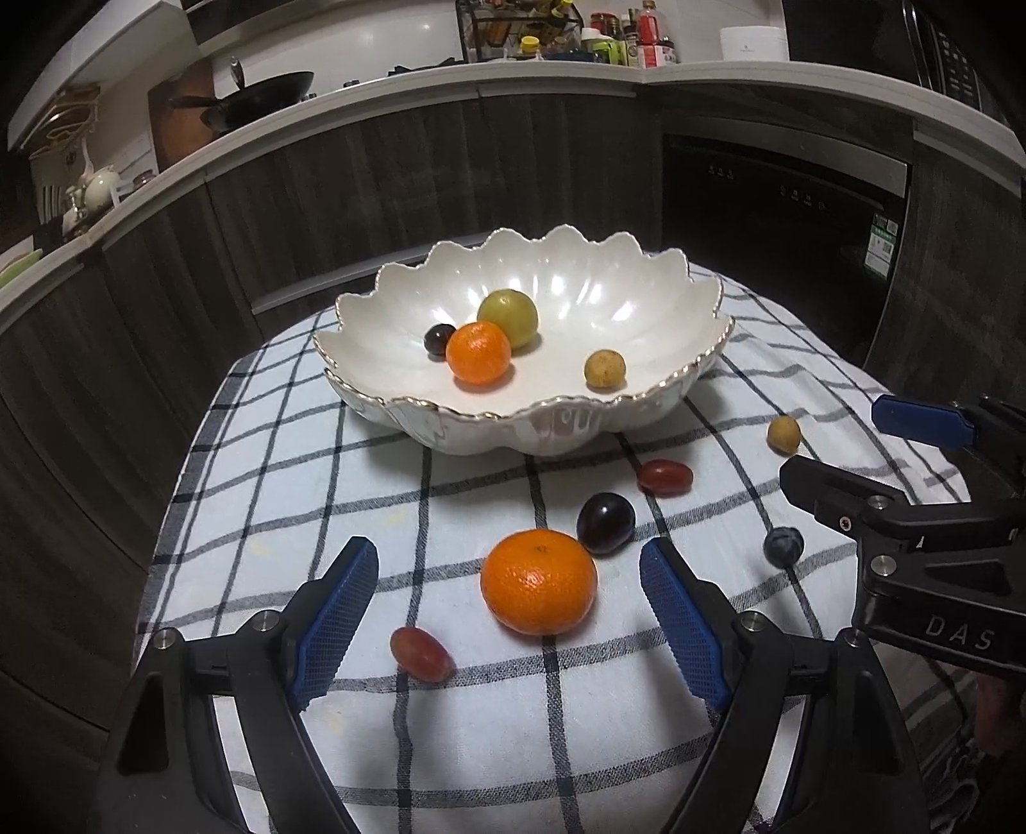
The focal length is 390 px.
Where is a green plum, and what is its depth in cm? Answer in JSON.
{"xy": [507, 318], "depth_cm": 27.5}
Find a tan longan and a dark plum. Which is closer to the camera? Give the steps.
Tan longan: pixel (605, 369), depth ≈ 24.2 cm
Dark plum: pixel (605, 523), depth ≈ 16.7 cm
Depths: 16.7 < 24.2
Answer: dark plum
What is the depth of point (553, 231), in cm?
34.5
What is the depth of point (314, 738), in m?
0.116
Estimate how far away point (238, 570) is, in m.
0.181
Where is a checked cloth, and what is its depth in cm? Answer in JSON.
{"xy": [257, 488], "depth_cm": 22.7}
